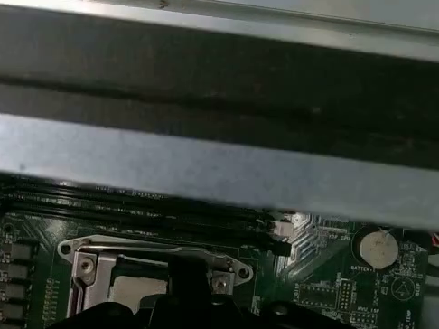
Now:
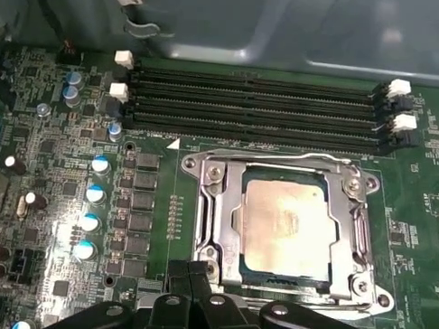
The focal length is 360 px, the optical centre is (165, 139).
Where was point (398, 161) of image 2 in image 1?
[276, 254]
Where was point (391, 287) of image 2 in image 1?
out of view
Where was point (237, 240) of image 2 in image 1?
out of view
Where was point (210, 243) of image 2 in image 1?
hidden
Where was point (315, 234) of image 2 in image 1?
out of view
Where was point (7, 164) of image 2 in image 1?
out of view
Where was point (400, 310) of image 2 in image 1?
out of view
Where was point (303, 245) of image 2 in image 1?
out of view
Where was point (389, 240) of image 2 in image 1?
hidden
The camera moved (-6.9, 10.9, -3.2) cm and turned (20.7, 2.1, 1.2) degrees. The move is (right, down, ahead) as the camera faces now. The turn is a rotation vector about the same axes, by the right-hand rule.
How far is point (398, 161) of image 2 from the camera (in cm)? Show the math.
Same point in image 1: (276, 254)
Lens distortion: small
Without the rotation = (276, 254) rotated by (-20.7, -2.1, -1.2) degrees = (288, 419)
Disparity in y = 419 − 161 = 258 px
Pixels from centre = 419 − 139 = 280 px
Depth = (focal length × move down − pixels from centre × move ahead) / disparity = (360 × 10.9 − 280 × (-3.2)) / 258 = (3924 − (-896)) / 258 = 4820 / 258 = 18.7 cm
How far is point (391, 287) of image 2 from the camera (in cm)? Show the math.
Same point in image 1: out of view, so can't triangulate
Depth ≈ 16.6 cm
